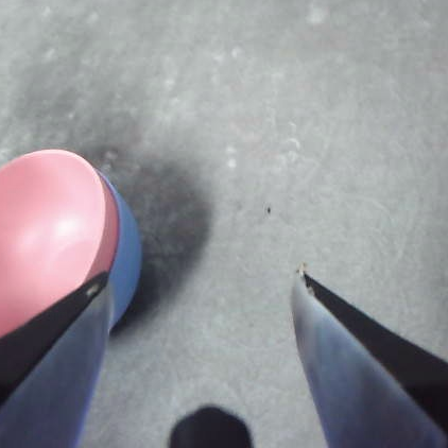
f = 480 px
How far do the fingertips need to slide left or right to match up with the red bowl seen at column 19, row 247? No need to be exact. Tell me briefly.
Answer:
Maybe 0.15 metres to the left.
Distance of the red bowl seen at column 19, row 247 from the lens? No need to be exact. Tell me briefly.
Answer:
Looks like 0.39 metres.
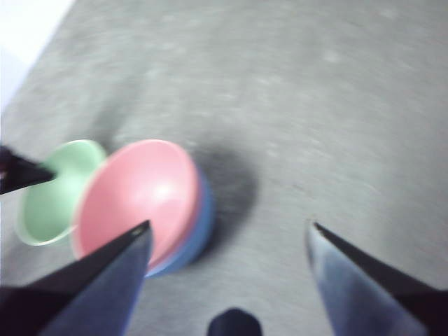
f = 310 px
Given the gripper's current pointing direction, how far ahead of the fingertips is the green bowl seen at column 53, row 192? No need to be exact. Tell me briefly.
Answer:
Estimated 0.30 metres.
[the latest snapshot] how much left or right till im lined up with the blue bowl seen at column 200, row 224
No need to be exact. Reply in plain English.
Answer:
0.03 metres to the left to line up with the blue bowl seen at column 200, row 224.
